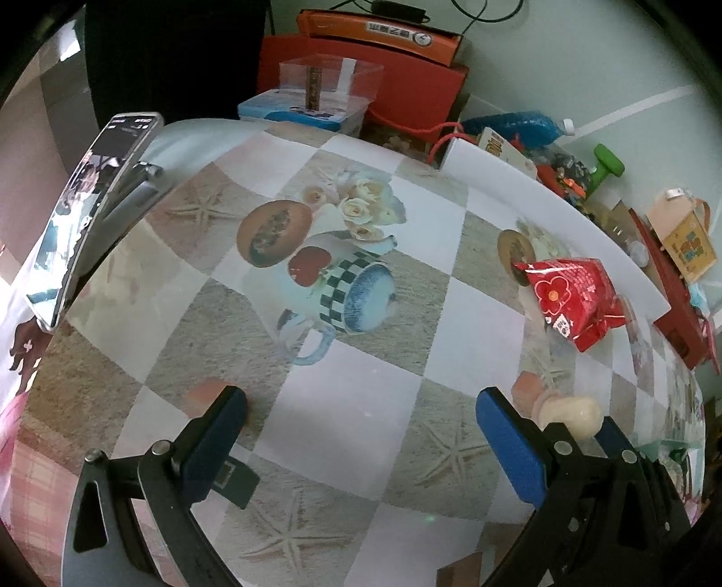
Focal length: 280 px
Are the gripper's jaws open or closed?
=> Open
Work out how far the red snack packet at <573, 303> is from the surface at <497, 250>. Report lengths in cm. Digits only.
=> 7.0
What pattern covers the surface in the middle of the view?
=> Checkered, with printed starfish and crockery
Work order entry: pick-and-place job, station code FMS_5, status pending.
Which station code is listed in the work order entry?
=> FMS_5
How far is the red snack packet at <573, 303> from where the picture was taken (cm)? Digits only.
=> 13.7
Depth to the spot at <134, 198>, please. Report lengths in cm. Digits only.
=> 15.4
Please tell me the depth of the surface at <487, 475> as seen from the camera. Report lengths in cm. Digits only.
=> 11.7
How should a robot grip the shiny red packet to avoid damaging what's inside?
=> Gently, without crushing it
